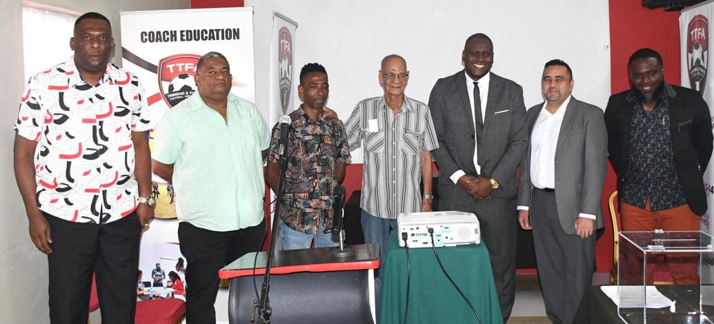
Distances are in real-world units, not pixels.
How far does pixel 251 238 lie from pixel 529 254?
2657mm

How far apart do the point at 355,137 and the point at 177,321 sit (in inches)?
61.5

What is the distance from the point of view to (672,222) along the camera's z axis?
358 cm

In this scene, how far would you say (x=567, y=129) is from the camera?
360 cm

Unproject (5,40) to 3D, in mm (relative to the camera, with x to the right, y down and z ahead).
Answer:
(-1759, -610, 2900)

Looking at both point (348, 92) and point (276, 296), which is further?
point (348, 92)

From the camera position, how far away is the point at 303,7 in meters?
5.39

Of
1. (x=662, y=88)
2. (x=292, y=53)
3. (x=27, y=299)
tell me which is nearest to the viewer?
(x=27, y=299)

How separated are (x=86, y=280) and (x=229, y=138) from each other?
0.99 metres

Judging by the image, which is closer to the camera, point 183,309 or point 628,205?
point 183,309

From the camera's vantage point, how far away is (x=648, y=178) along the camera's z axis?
3.58 metres

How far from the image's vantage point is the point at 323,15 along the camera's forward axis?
5.39 m

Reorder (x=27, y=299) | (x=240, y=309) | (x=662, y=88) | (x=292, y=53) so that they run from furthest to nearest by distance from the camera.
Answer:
(x=292, y=53) → (x=662, y=88) → (x=27, y=299) → (x=240, y=309)

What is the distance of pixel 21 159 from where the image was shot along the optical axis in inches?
103

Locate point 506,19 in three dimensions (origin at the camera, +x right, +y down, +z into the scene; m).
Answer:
(1.37, -1.31, 5.30)

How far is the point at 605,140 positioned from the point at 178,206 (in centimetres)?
261

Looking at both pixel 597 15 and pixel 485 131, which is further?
pixel 597 15

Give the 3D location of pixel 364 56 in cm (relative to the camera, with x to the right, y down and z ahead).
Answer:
(7, -98, 538)

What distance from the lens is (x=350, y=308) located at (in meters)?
2.59

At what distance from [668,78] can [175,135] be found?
4.42 meters

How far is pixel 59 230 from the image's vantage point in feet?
8.86

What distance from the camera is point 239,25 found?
4.03 meters

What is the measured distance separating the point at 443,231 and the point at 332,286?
1.93ft
